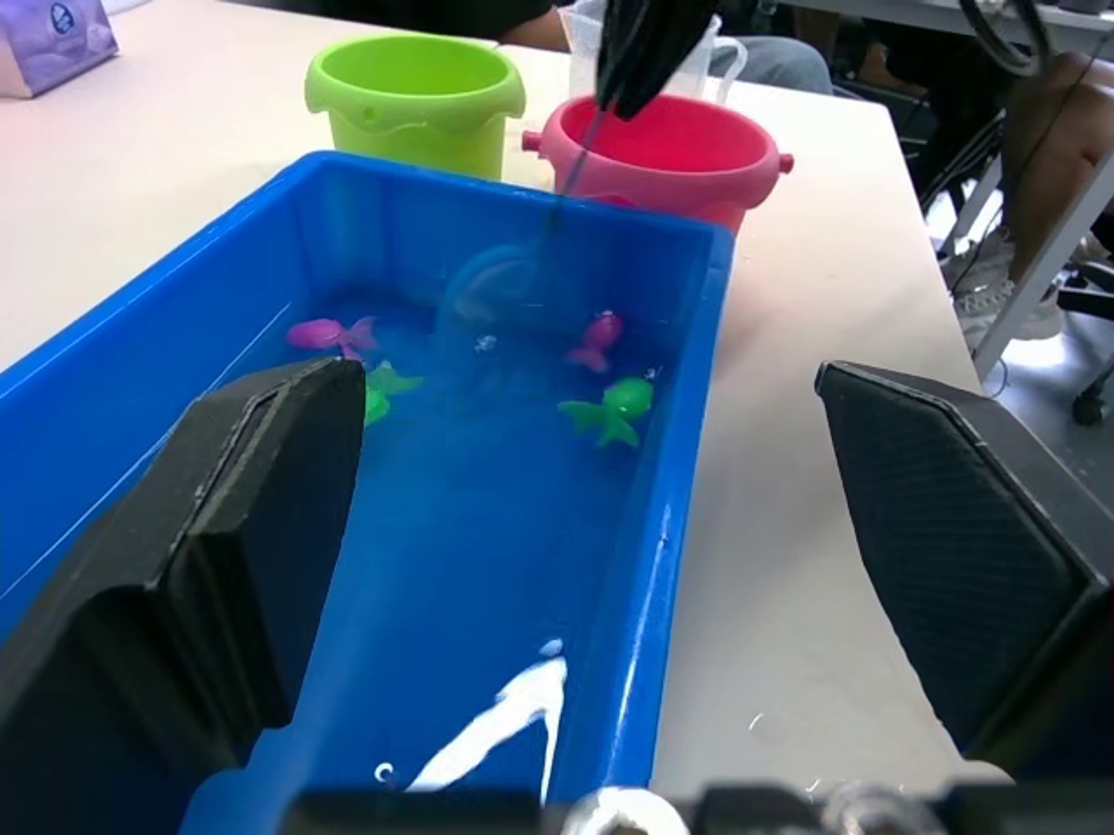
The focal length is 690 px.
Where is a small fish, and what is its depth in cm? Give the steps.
Location: (601, 334)
Edge pixels: (585, 366), (606, 309)
Apparent span = √((606 - 585)² + (366 - 309)²) = 61 px
True span ≈ 2.8 cm
Depth = focal length · true span / apparent span = 690 · 2.8 / 61 = 31.7 cm
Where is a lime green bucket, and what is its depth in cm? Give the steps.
Location: (423, 100)
Edge pixels: (306, 76), (508, 116)
Apparent span = √((508 - 306)² + (116 - 76)²) = 206 px
True span ≈ 9.5 cm
Depth = focal length · true span / apparent span = 690 · 9.5 / 206 = 31.8 cm
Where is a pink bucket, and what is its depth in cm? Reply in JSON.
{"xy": [718, 181], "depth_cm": 29.7}
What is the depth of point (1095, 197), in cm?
100.1
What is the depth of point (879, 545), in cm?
8.3
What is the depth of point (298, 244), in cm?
30.1
